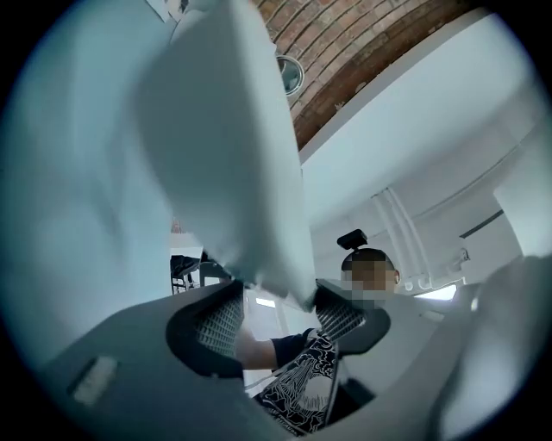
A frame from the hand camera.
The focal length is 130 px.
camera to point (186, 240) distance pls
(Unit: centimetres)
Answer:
148.6 centimetres or so.
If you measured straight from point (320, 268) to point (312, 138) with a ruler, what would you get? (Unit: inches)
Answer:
About 97.7 inches apart.
